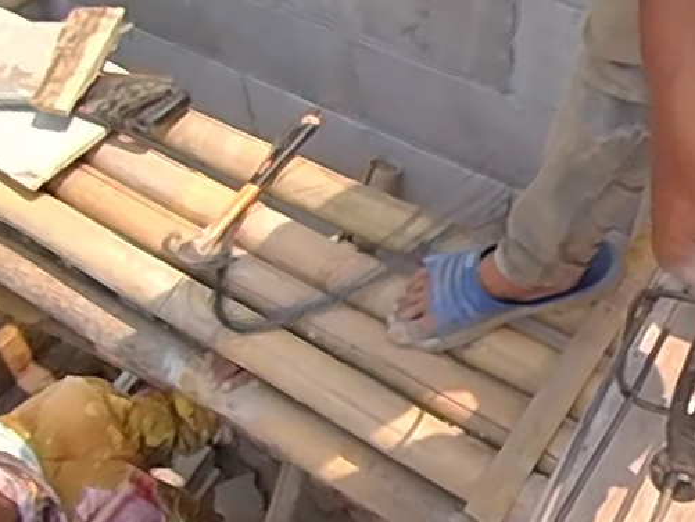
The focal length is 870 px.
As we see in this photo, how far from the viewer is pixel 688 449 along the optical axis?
490 mm

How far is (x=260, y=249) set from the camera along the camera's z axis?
125.4cm

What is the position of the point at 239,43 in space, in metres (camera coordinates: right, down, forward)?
(-0.220, -0.442, 1.779)

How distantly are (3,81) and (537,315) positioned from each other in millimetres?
942

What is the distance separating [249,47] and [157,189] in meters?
0.563

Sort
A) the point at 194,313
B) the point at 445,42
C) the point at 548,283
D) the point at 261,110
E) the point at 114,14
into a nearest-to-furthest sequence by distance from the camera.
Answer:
the point at 548,283
the point at 194,313
the point at 445,42
the point at 114,14
the point at 261,110

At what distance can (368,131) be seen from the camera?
1620mm

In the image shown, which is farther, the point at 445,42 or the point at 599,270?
the point at 445,42

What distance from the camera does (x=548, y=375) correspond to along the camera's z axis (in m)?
1.040

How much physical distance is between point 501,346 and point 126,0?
1.060 metres

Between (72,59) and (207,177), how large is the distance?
31.9 centimetres

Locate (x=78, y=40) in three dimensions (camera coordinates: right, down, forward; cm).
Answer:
(-44.2, -36.2, 145.2)

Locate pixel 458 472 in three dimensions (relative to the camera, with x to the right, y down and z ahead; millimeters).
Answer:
(129, 246, 1004)

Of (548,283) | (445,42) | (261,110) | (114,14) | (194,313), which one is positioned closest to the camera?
(548,283)

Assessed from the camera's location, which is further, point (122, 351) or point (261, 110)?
point (261, 110)

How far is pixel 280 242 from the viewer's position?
1.257 metres

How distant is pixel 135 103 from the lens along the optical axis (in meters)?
1.367

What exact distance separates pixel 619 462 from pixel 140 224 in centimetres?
83.3

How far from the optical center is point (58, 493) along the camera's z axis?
1158mm

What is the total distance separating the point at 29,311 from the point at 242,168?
117.4 cm

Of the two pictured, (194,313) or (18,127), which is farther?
(18,127)

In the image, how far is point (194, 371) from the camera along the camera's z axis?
4.128 ft

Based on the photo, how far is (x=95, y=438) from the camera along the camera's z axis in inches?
48.31
